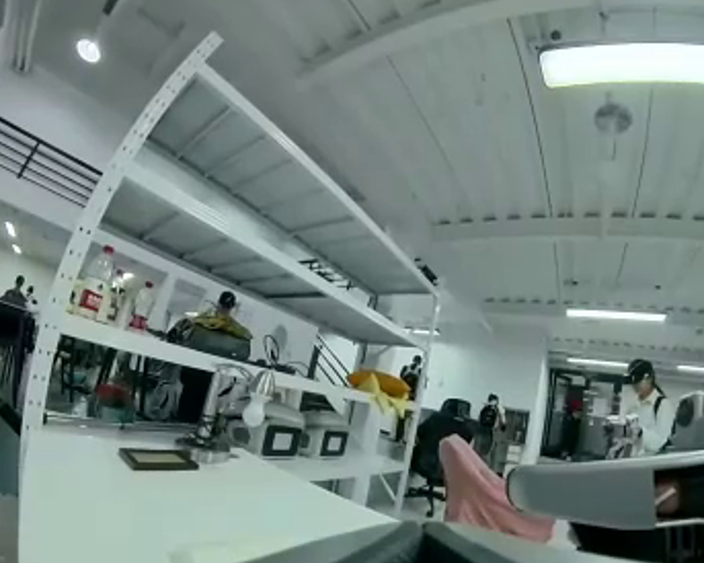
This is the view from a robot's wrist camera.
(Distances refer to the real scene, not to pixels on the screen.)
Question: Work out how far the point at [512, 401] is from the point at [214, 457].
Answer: 4.44 m

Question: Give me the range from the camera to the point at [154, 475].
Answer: 0.49 m

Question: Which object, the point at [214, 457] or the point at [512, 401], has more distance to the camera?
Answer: the point at [512, 401]

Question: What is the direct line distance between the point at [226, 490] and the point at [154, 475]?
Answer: 0.14 m

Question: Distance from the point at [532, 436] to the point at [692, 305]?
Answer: 2.87 m

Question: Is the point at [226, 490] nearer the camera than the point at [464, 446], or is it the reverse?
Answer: the point at [226, 490]

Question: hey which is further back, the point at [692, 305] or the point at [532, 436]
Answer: the point at [532, 436]

